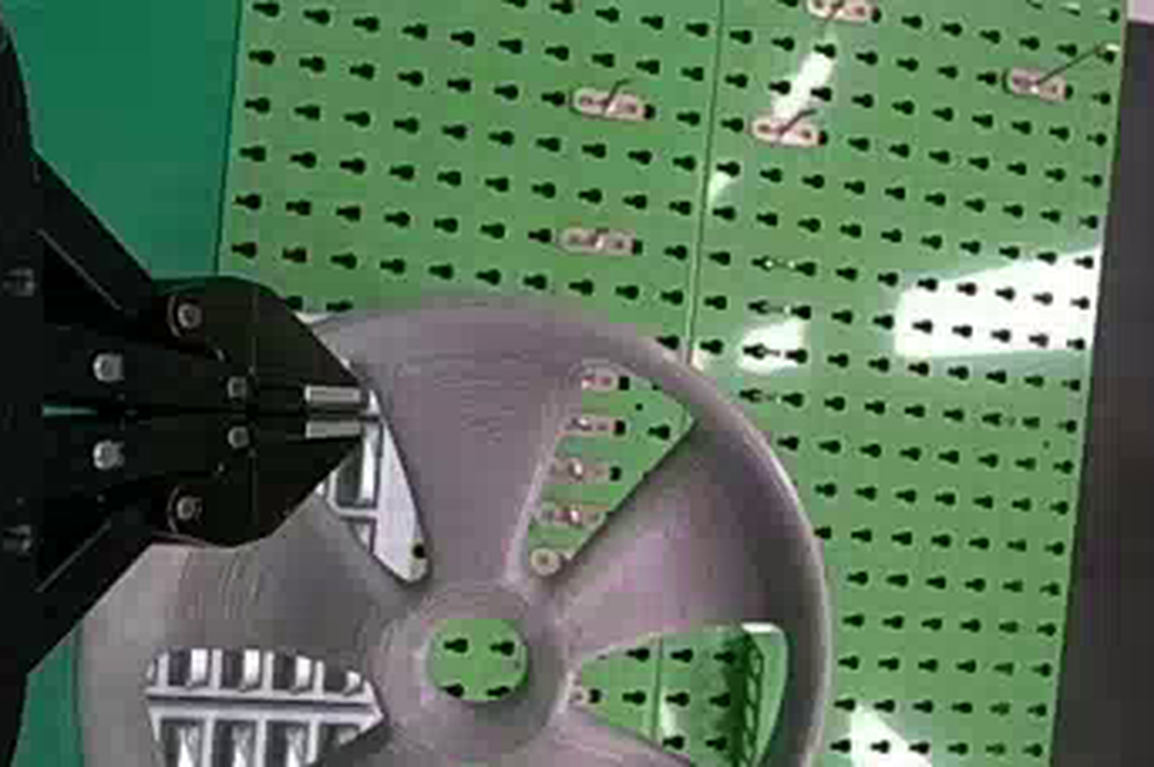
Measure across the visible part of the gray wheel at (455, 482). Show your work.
True span: about 18.1 cm
Edges: (455, 304), (455, 765)
Span in the image = 765 - 304 = 461 px
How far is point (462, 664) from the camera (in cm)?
78.3
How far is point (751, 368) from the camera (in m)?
0.82
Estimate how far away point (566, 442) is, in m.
0.79
